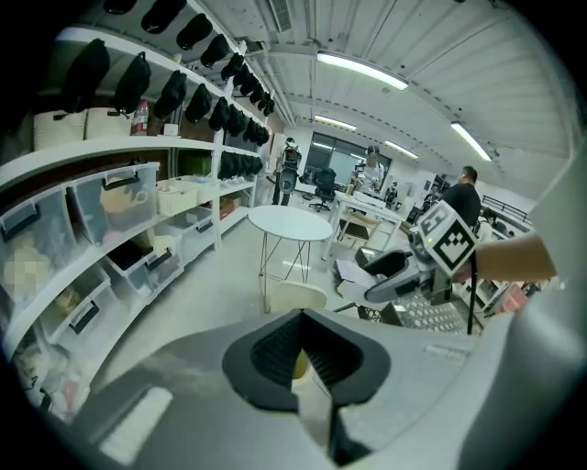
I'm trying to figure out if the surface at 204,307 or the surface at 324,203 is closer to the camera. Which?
the surface at 204,307

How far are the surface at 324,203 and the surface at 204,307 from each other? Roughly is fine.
12 ft

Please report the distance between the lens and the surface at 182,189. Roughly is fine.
2 ft

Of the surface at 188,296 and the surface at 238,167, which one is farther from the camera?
the surface at 238,167

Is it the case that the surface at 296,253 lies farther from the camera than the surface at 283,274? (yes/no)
yes

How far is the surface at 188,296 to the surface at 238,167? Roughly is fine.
4 ft

